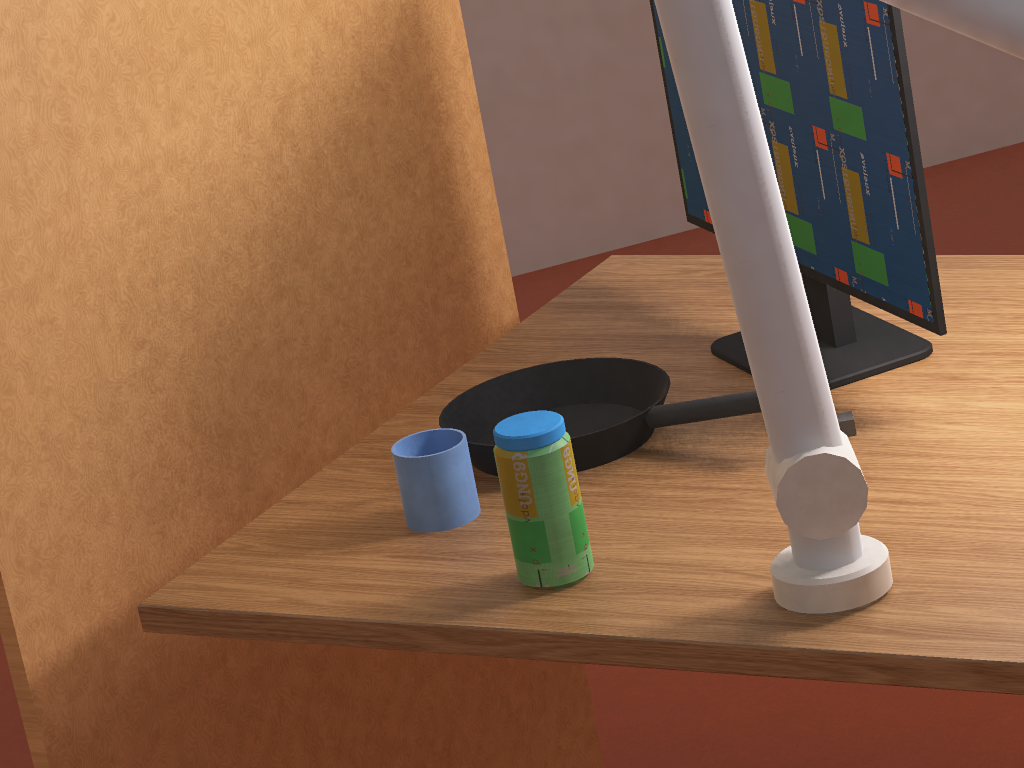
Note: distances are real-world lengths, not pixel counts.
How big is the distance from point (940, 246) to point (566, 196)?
0.81m

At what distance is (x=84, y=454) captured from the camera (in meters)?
3.45

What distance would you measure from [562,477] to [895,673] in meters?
0.39

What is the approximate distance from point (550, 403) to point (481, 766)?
699 mm

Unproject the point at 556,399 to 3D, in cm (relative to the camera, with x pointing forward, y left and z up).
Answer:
(357.8, -4.7, -1.6)

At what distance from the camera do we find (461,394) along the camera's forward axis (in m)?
3.54

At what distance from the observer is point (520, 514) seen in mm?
3104

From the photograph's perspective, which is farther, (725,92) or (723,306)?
(723,306)

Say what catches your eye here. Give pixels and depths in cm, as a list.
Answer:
- mug (436, 480): 329.8 cm
- jar (542, 500): 309.3 cm

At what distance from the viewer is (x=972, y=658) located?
2.83m

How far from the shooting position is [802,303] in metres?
2.90

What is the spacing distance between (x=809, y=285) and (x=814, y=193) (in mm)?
137

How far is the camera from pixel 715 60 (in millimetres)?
2818

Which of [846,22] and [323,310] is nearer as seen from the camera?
[846,22]

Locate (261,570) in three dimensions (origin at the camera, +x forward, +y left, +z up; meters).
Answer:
(3.304, 0.243, -0.181)

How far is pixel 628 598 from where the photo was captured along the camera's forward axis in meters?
3.08

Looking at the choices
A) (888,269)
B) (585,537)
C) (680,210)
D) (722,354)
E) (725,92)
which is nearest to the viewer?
(725,92)

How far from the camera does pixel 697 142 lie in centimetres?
285.5
